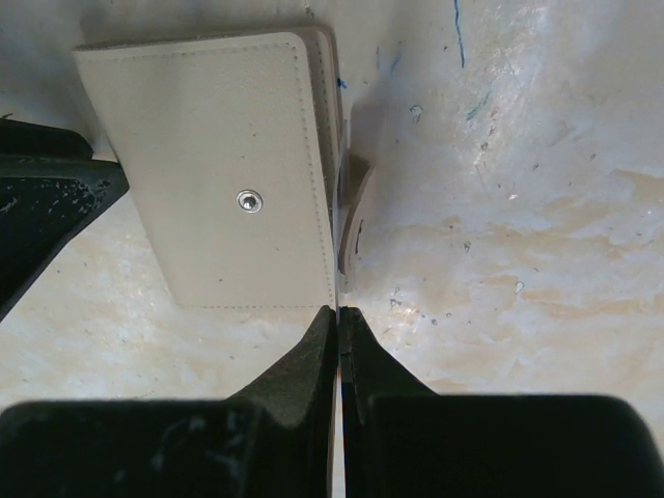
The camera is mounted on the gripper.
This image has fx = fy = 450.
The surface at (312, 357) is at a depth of 9.8 cm.
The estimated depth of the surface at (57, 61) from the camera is 15.5 cm.
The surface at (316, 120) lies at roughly 13.6 cm from the camera.
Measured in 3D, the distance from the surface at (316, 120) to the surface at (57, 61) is 9.3 cm.
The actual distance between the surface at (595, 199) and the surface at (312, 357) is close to 11.9 cm.
